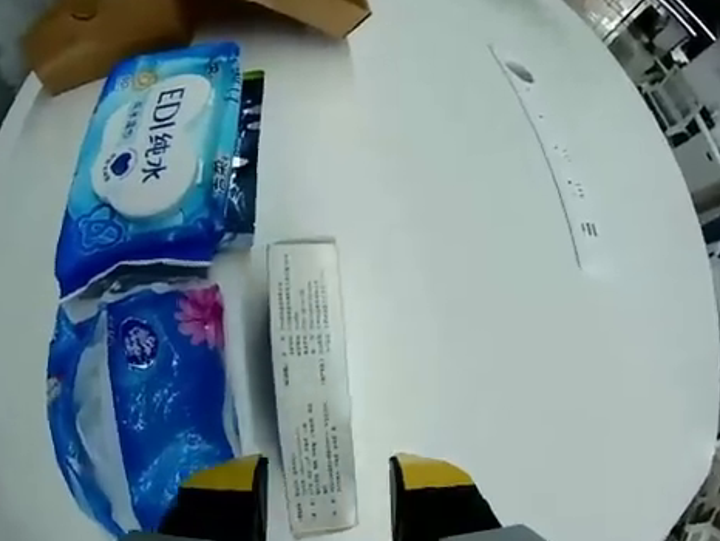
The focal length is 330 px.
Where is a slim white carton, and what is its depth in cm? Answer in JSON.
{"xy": [306, 407], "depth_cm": 11.5}
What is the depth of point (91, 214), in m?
0.143
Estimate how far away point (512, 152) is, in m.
0.226
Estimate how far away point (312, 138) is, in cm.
20.2
